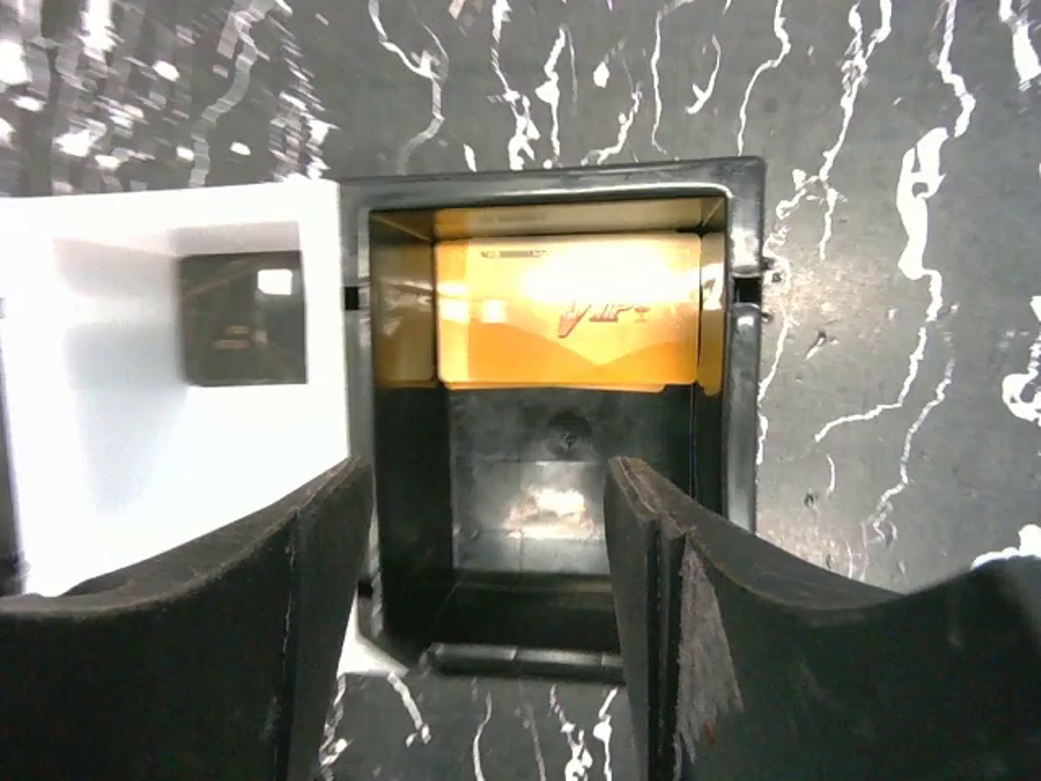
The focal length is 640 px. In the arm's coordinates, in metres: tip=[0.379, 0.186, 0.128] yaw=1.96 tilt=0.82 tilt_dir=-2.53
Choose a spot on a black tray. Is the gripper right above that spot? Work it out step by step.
Black tray: pixel (449, 593)
Going straight down, the gripper lands at: (557, 414)
Error right in the picture ~ -0.043 m
Error up in the picture ~ -0.075 m
Picture right, in the arm's axes = (cos(yaw), sin(yaw)) = (cos(1.96), sin(1.96)) = (-0.379, 0.925)
Picture up, in the arm's axes = (-sin(yaw), cos(yaw)) = (-0.925, -0.379)
Move = error right * picture right + error up * picture up = -0.043 * (-0.379, 0.925) + (-0.075) * (-0.925, -0.379) = (0.086, -0.011) m
Goal = tip + move = (0.379, 0.186) + (0.086, -0.011) = (0.465, 0.175) m
Length of the move = sqrt(0.086**2 + (-0.011)**2) = 0.087 m
Lined up (within 0.02 m)? 0.087 >= 0.02, so no
